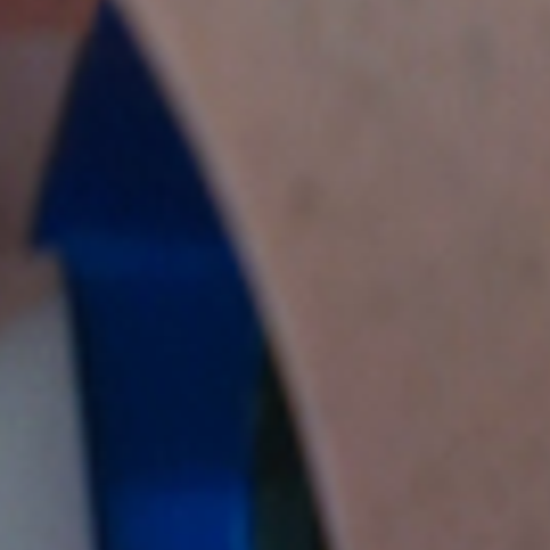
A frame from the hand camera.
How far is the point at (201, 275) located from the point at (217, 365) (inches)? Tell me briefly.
My estimate is 0.2 inches.
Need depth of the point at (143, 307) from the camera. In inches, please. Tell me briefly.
The camera is 2.5 inches from the point at (143, 307).
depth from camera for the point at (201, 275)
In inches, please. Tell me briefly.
Approximately 2.5 inches.
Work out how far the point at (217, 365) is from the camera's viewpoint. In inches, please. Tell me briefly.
I'd estimate 2.6 inches.
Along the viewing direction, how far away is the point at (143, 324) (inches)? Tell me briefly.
2.5 inches.
